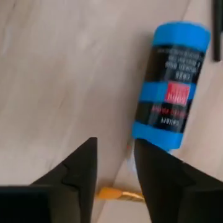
> Ignoring left-right and up-down, how far ahead of the fingers along the gripper's axis is the orange brush handle at [119, 195]?
27 millimetres
> Per the end effector's camera, does it need to go up or down to point at the orange brush handle at [119, 195]?
down
> Sideways move to line up with the orange brush handle at [119, 195], please.
right 6 millimetres
